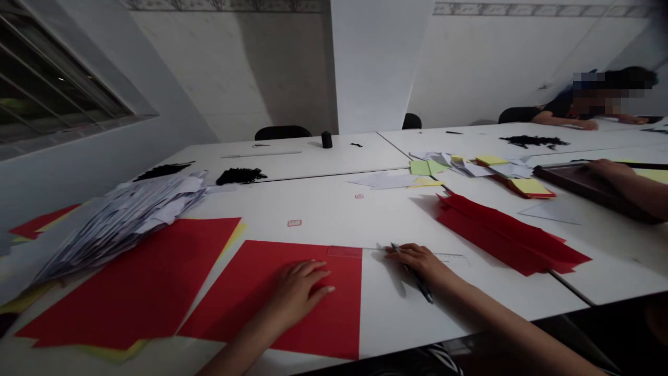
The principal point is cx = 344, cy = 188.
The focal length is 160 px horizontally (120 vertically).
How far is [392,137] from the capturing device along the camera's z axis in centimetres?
105.9

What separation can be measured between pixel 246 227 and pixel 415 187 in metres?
0.571

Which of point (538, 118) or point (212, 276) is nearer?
point (212, 276)

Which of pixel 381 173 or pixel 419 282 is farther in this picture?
pixel 381 173

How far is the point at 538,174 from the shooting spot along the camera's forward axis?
612 mm

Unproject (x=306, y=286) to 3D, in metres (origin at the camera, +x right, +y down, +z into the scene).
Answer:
(-0.065, 0.221, 0.279)

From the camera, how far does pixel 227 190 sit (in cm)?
61.3

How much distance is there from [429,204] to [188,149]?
1.324 m

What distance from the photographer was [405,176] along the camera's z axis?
26.11 inches

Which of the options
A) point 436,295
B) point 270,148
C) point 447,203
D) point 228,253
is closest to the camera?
point 436,295

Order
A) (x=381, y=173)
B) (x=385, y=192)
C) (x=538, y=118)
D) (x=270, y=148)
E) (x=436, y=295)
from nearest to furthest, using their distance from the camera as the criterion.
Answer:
(x=436, y=295) < (x=385, y=192) < (x=381, y=173) < (x=270, y=148) < (x=538, y=118)

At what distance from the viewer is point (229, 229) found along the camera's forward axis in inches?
17.76

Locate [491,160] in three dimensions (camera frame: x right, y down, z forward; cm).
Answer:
(60.7, -15.2, 68.1)

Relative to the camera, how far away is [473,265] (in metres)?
0.357

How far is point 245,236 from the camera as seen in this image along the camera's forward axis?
0.438m

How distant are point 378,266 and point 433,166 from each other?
587mm

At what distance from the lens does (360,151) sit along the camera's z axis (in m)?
0.876

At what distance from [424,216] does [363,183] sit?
0.844 feet

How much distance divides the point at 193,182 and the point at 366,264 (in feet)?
1.899

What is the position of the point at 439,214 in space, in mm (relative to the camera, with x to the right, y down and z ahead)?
(275, 103, 476)

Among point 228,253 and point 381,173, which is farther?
point 381,173

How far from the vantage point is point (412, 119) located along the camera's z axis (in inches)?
61.91

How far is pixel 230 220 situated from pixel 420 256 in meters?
0.504
